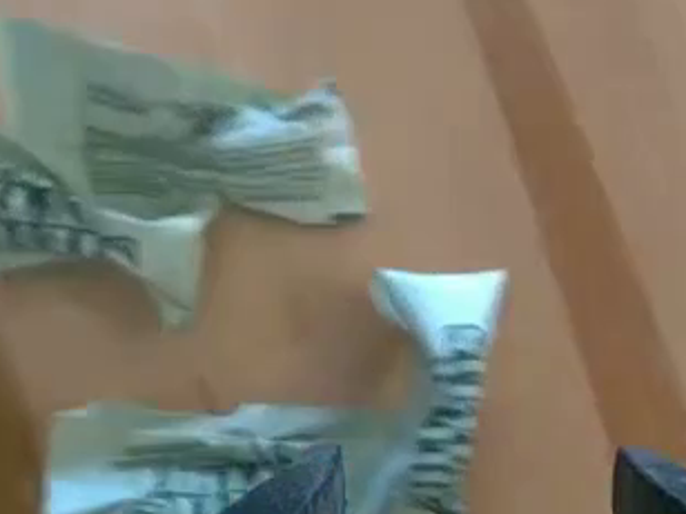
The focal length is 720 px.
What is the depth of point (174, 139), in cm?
11.4
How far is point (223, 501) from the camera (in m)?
0.122
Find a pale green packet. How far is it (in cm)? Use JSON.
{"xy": [168, 136], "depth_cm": 11.3}
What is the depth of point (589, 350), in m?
0.133
